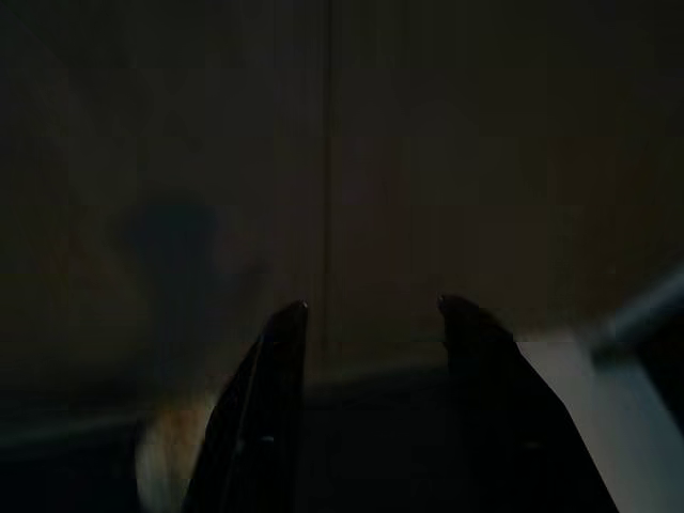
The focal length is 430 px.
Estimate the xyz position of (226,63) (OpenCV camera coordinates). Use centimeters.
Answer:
(-6.2, -10.1, 23.7)

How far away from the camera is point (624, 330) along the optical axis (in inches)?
31.47

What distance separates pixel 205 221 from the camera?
1.103 feet

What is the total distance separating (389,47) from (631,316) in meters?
0.753

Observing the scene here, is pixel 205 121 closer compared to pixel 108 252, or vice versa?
pixel 205 121

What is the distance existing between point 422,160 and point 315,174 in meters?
0.083

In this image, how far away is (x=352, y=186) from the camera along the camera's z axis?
33.7 cm

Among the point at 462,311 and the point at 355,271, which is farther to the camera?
the point at 355,271

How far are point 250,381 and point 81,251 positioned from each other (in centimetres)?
31.9

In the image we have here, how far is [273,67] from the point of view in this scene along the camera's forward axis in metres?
0.245

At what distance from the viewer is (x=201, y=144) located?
0.277 meters

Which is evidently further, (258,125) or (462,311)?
(258,125)

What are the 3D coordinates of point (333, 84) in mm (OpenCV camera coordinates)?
(-3, -99, 262)

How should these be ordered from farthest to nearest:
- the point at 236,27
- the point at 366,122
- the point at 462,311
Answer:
the point at 366,122
the point at 236,27
the point at 462,311

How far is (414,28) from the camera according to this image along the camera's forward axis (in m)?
0.243

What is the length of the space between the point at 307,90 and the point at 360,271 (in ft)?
0.714

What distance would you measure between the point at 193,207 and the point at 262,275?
10.9 centimetres

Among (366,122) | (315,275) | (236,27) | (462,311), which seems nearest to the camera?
(462,311)

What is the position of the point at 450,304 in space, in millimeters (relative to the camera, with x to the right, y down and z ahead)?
(29, 15, 112)

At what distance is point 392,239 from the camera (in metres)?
0.406

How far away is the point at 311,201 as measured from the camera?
34.1 centimetres

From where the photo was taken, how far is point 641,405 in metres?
0.816
